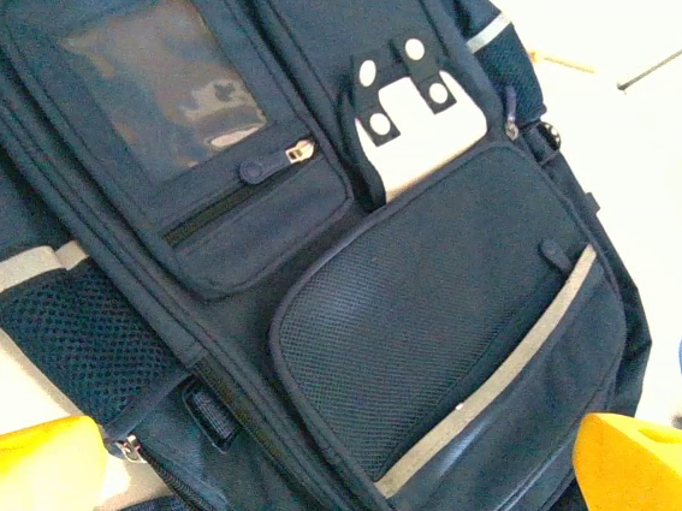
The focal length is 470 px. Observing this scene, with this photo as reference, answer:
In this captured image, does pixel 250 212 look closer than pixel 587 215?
Yes

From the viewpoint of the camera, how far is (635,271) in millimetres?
539

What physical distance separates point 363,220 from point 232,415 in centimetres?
12.3

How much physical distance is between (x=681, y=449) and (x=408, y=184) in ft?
0.76

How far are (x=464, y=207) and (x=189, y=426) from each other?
0.21m

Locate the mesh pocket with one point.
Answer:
(426,313)

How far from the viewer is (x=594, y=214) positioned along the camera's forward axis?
38.5cm

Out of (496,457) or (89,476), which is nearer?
(89,476)

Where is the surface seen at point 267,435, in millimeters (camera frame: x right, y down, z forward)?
(-33, 80, 207)

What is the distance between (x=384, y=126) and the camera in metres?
0.30

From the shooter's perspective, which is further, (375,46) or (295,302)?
(375,46)

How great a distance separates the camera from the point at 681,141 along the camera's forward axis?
68.2 centimetres

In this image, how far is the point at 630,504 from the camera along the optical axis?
0.255 feet

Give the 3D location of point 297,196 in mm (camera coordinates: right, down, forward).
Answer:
(-23, -31, 251)

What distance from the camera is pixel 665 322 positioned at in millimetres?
533

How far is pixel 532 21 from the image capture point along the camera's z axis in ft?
1.77

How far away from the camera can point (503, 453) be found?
0.26 m

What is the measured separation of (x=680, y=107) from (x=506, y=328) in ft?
1.98
